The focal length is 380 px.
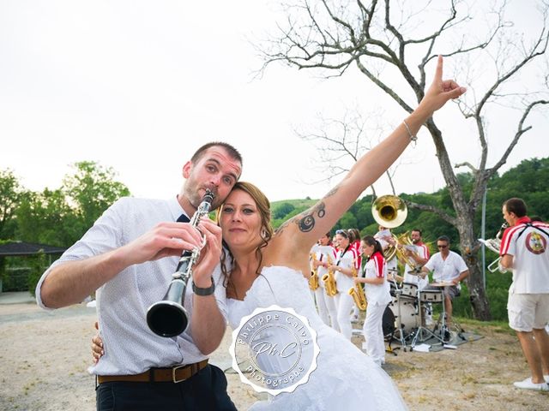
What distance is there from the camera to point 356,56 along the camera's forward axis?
46.4 feet

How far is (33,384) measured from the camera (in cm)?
754

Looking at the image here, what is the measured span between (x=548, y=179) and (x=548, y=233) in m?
27.9

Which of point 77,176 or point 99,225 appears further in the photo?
point 77,176

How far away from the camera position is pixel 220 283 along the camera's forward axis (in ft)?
7.50

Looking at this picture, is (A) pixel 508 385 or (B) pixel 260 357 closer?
(B) pixel 260 357

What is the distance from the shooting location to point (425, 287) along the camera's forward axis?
36.2ft

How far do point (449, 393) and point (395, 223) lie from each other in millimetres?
3338

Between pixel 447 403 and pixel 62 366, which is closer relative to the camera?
pixel 447 403

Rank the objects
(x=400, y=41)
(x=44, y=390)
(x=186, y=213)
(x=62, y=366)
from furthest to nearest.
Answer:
(x=400, y=41) → (x=62, y=366) → (x=44, y=390) → (x=186, y=213)

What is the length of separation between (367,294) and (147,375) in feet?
22.7

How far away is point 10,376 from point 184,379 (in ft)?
27.1

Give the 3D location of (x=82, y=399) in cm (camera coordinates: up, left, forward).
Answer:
(-339, 335, 664)

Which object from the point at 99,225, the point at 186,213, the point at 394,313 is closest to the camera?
the point at 99,225

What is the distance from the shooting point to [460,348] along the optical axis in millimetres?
9594

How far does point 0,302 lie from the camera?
21984 mm

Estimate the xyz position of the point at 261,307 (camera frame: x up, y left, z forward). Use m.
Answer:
(-0.56, 0.07, 2.09)

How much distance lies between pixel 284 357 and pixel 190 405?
0.60 metres

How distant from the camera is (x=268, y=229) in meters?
2.52

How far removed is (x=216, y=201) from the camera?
236cm

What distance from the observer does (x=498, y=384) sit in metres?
7.01

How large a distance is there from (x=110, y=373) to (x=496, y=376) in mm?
8010

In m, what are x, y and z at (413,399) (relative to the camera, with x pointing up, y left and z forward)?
(-3.23, -2.31, 6.31)
